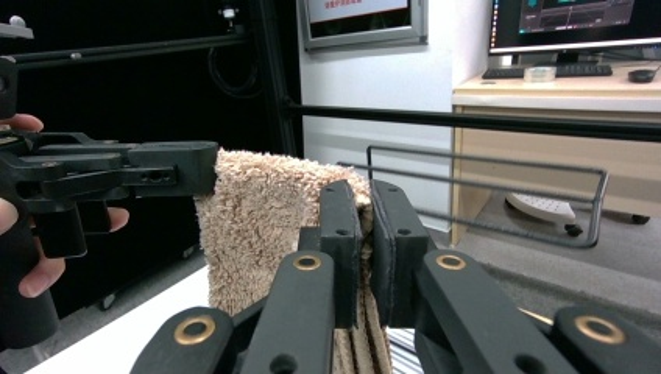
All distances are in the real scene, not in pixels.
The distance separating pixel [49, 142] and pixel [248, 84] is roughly 1.45 metres.
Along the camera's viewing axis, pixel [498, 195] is 1.98 metres out.
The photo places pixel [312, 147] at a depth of 1.93 metres.
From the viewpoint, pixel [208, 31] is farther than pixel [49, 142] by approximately 1.19 metres.
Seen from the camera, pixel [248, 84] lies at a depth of 1.55 metres.
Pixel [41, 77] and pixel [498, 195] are 2.13 metres apart.
